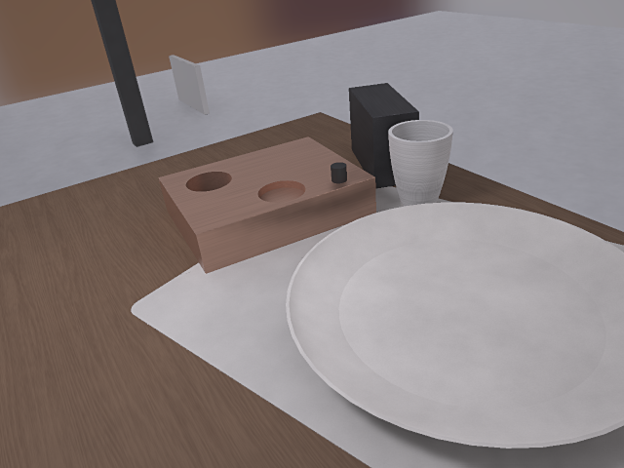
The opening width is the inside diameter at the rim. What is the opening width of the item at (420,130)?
approximately 57 mm

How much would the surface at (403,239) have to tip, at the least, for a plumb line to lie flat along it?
approximately 69°

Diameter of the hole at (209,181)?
approximately 49 mm

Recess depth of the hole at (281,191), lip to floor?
approximately 8 mm

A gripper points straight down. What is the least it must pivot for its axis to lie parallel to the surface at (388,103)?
approximately 90°

